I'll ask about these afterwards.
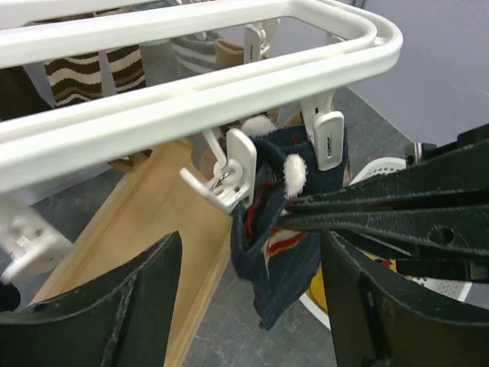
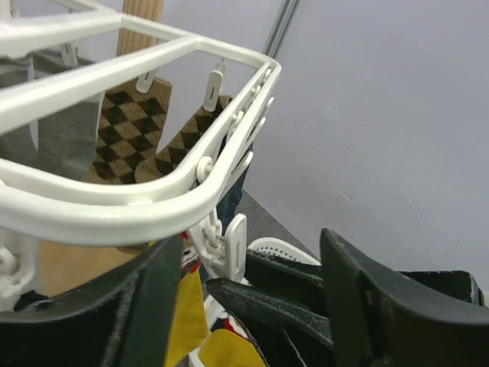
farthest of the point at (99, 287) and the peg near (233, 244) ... the peg near (233, 244)
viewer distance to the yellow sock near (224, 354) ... 58.2 cm
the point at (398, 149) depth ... 75.8 cm
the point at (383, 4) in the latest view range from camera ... 71.6 cm
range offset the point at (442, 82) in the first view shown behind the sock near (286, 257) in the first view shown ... 50.9 cm
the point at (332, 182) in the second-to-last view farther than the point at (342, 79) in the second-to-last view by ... 3.9 cm
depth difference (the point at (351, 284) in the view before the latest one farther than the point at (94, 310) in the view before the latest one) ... 3.1 cm
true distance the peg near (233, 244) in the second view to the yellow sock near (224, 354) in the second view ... 50.5 cm
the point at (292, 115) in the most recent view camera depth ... 91.8 cm
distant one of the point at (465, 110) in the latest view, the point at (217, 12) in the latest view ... the point at (217, 12) in the latest view
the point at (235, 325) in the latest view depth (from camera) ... 64.7 cm
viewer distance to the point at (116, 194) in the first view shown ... 64.7 cm
